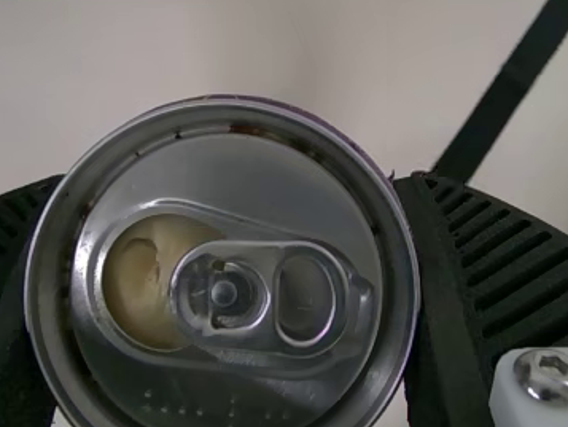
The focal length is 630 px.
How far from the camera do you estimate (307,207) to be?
0.089 meters

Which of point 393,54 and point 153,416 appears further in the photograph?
point 393,54

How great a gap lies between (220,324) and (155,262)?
1.3 centimetres

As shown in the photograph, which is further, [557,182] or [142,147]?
[557,182]

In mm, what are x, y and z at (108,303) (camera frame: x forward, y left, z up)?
(89, 24, -12)

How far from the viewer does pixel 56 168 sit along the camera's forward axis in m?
0.303

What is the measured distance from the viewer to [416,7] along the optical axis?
1.021ft

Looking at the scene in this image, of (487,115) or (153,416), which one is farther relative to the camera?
(487,115)

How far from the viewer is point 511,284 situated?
3.41 inches

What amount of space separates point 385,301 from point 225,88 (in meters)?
0.234

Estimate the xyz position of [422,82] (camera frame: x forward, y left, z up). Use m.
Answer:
(0.312, -0.070, 0.067)

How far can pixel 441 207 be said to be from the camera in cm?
10.5

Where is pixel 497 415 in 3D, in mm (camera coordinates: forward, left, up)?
(68, -23, -21)

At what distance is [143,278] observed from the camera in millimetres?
89

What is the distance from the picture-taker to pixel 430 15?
1.022ft

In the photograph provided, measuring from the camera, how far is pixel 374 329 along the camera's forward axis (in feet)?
0.287

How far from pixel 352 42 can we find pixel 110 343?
0.251m

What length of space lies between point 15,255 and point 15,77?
0.779 ft

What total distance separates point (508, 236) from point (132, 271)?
56 mm

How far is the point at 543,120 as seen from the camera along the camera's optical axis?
31.6cm
